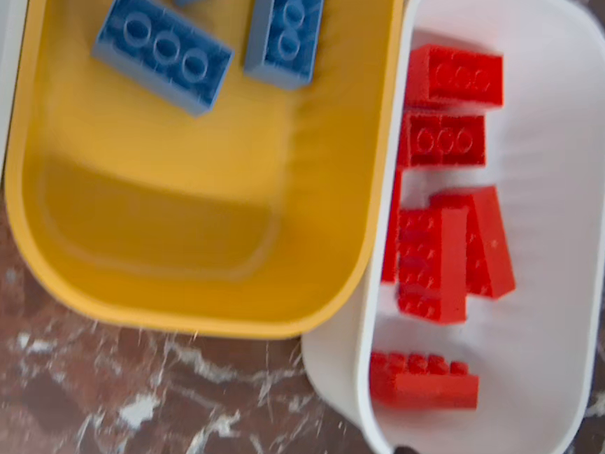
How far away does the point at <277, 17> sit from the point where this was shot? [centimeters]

roughly 25.6 cm

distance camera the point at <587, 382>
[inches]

roughly 13.0 in

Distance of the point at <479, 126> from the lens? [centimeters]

roughly 34.1 cm

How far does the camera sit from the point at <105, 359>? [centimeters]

roughly 22.7 cm

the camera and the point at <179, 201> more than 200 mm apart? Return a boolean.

true

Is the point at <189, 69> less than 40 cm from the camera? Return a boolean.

true

